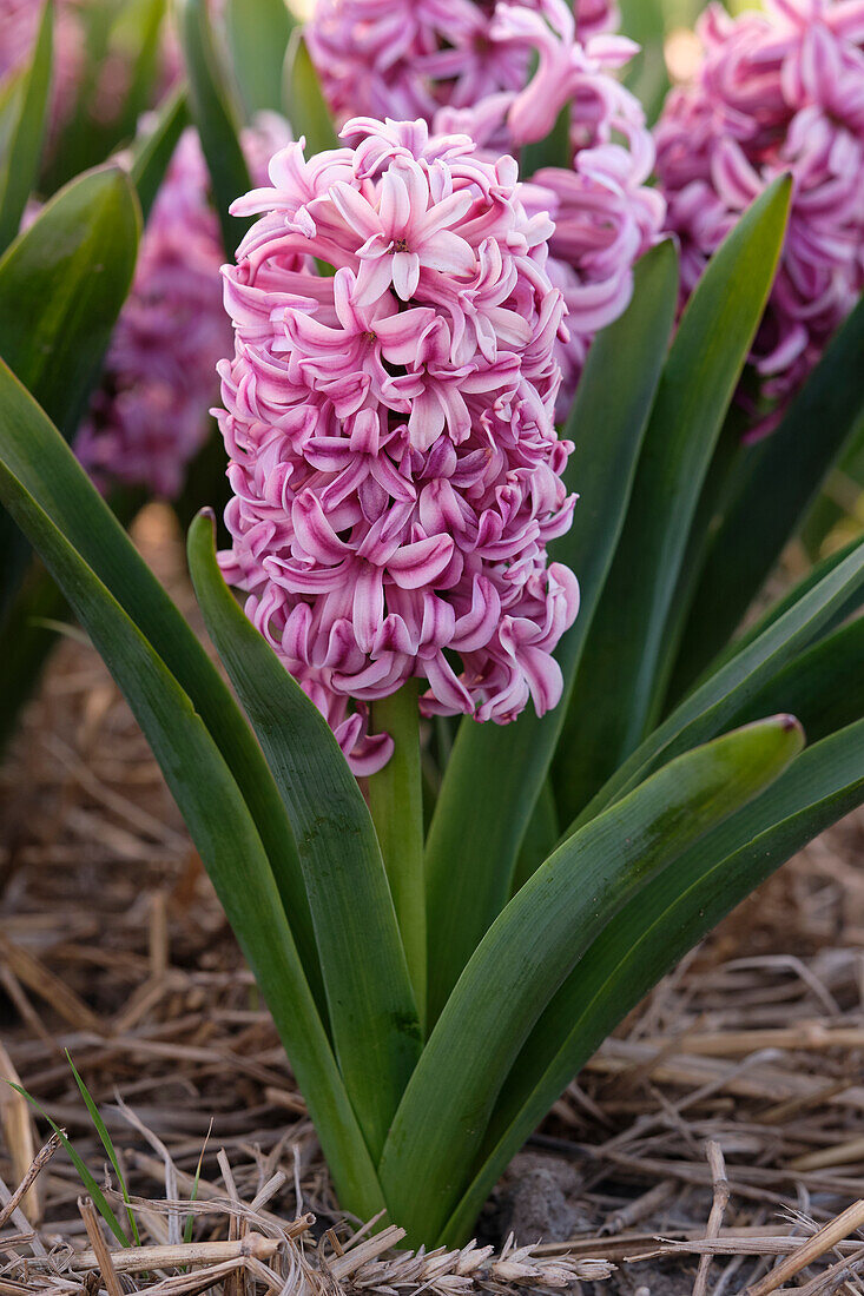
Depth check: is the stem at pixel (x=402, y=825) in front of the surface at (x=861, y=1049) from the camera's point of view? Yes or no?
Yes

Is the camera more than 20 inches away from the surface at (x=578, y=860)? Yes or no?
No

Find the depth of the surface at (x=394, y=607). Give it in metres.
0.302 metres

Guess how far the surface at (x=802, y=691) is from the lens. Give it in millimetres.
352 millimetres

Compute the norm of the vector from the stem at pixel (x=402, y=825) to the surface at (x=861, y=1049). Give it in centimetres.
16.9 centimetres

